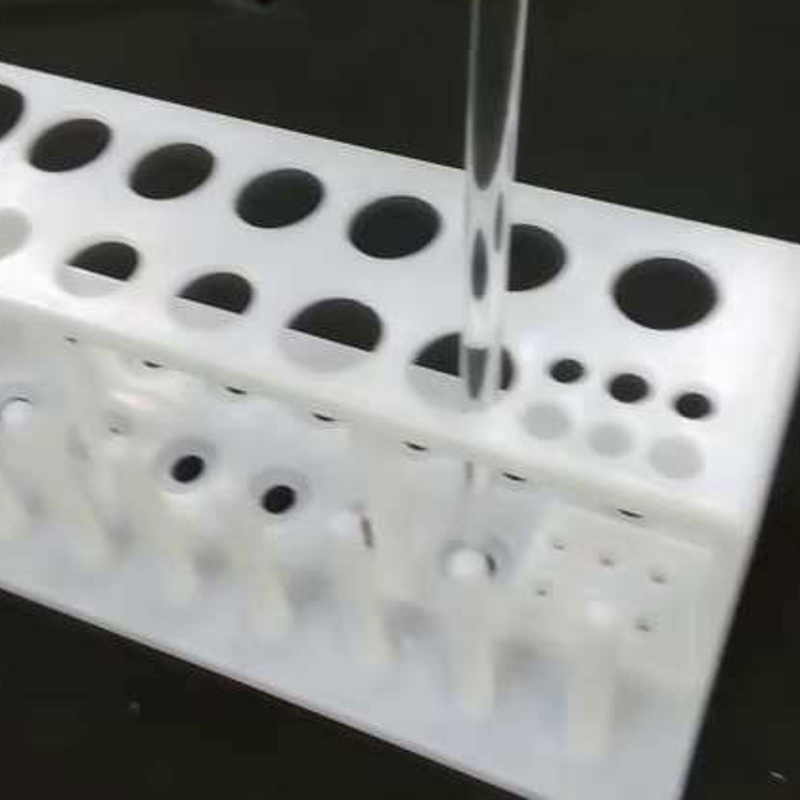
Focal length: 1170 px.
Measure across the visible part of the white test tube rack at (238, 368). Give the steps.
Physical size ≈ 13.1 cm
Edges: (187, 657), (329, 143)
Apparent size = √((329 - 187)² + (657 - 143)²) = 533 px
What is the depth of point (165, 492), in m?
0.32
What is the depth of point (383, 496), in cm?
25.3
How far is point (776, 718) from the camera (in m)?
0.27
